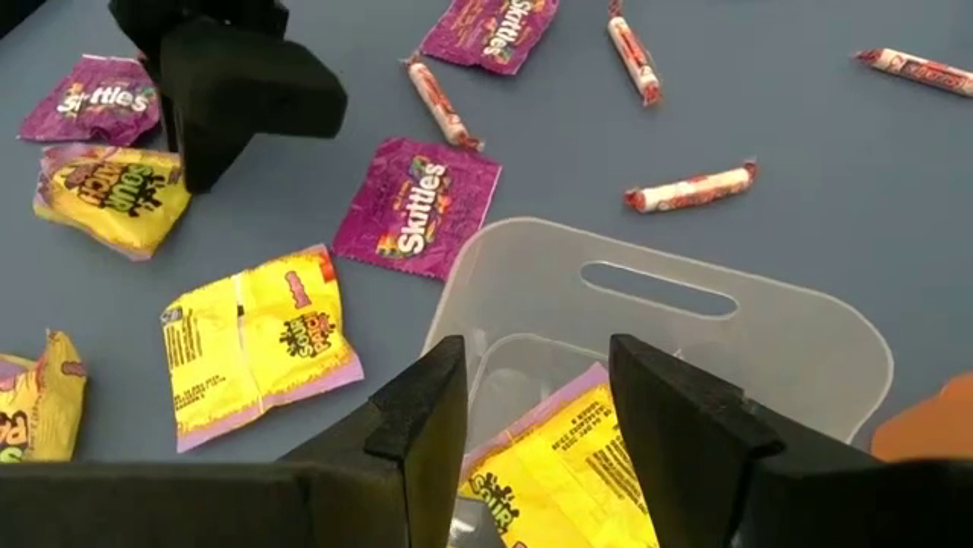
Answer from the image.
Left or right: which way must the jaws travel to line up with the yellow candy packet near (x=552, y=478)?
Right.
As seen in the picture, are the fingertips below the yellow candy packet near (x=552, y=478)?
No.
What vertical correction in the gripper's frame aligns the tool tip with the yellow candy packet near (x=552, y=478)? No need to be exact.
7 cm down.
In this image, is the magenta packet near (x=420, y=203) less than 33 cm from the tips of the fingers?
Yes.
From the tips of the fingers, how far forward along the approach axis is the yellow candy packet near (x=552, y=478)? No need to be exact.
4 cm.
